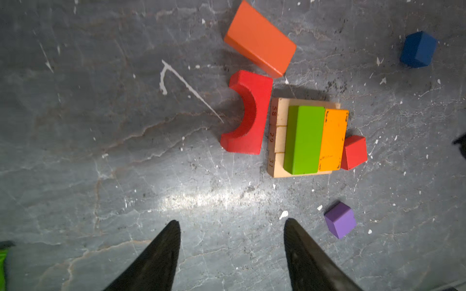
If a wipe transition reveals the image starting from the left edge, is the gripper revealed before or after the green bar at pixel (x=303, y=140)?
Before
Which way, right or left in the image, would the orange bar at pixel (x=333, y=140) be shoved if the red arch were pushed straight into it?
Right
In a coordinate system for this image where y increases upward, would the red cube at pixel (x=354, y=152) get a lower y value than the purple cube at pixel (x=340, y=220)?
No
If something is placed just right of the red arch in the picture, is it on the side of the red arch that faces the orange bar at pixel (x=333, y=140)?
Yes
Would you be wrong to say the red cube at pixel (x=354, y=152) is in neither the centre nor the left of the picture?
No
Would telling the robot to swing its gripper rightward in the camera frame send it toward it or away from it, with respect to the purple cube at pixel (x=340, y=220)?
Toward it
